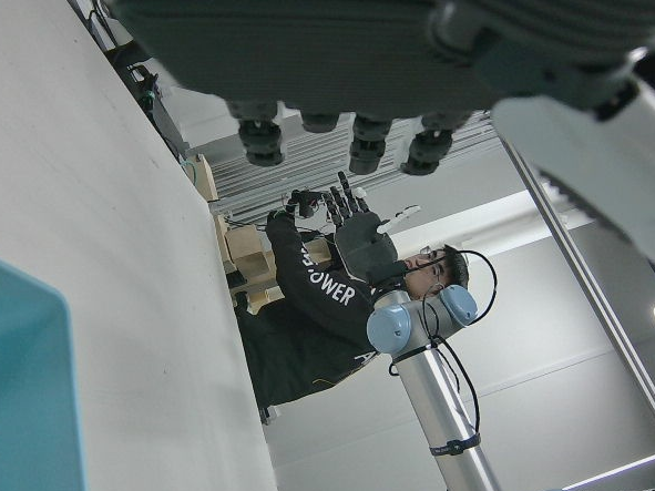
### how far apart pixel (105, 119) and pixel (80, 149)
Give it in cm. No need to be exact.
Pixel (80, 149) lies at a distance from pixel (105, 119) of about 16 cm.

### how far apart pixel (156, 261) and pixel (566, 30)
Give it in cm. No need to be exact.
Pixel (566, 30) lies at a distance from pixel (156, 261) of about 79 cm.

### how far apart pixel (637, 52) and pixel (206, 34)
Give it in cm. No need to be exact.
Pixel (206, 34) lies at a distance from pixel (637, 52) of about 7 cm.

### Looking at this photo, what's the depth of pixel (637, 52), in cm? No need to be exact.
The z-distance from the camera to pixel (637, 52) is 7 cm.

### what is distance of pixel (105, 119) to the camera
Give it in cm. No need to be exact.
Pixel (105, 119) sits 78 cm from the camera.

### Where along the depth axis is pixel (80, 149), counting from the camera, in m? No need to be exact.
The z-distance from the camera to pixel (80, 149) is 0.65 m.

